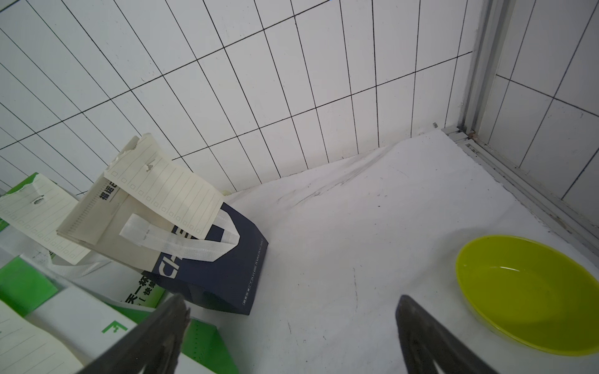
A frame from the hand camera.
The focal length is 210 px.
How big is the gap between the gripper tips and the lime bowl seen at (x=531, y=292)?
Answer:
319 mm
